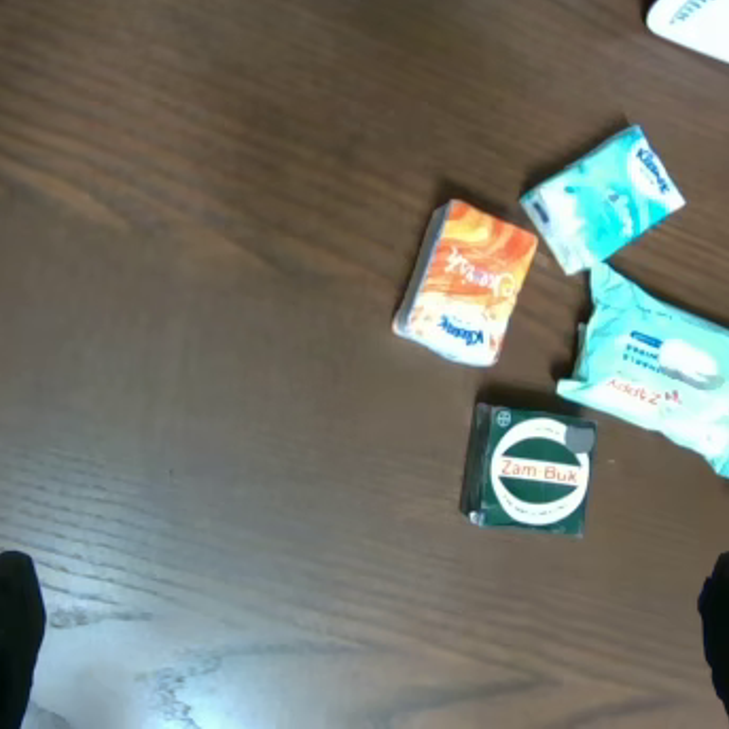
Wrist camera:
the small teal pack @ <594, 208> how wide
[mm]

50 mm

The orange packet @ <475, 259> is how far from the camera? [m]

0.351 m

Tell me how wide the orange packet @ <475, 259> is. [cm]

5.5 cm

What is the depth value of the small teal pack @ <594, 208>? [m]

0.367 m

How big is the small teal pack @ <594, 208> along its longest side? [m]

0.076 m

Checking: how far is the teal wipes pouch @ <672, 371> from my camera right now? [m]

0.370 m

